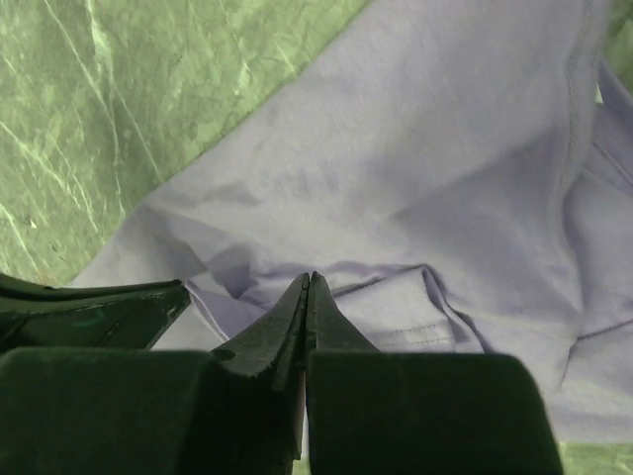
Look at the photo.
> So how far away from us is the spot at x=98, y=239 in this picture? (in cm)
roughly 32.6 cm
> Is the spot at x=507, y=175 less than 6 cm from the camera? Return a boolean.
false
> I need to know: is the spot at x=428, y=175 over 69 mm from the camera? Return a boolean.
true
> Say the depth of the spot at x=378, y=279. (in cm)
roughly 19.0 cm
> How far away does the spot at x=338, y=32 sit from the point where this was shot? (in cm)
roughly 16.1 cm
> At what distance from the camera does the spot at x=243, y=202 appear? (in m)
roughly 0.198 m
